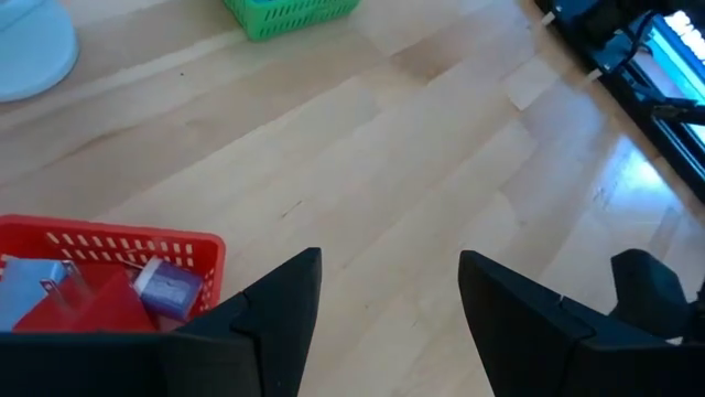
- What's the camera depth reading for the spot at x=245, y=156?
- 29.5 centimetres.
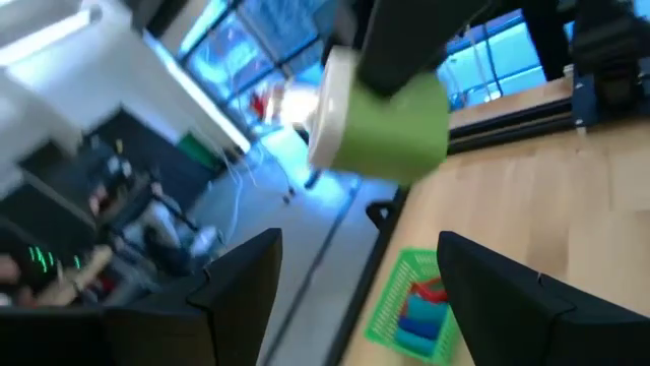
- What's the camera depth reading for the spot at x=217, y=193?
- 483.5 centimetres.
